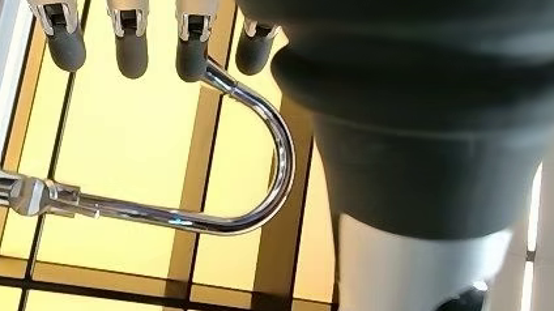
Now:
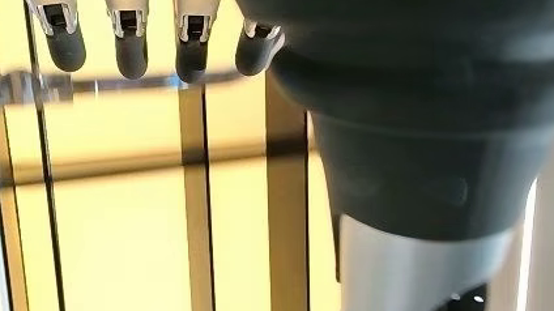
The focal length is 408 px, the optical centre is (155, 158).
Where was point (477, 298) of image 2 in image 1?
on the gripper
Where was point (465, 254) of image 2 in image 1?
on the gripper
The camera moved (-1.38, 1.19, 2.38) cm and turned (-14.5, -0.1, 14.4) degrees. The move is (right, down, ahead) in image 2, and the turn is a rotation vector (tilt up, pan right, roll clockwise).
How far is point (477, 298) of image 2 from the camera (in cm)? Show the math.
In image 1: it moves with the camera, so can't triangulate
Depth by eye ≈ 6.5 cm
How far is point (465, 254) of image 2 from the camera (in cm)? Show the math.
In image 1: it moves with the camera, so can't triangulate
Depth by eye ≈ 6.2 cm
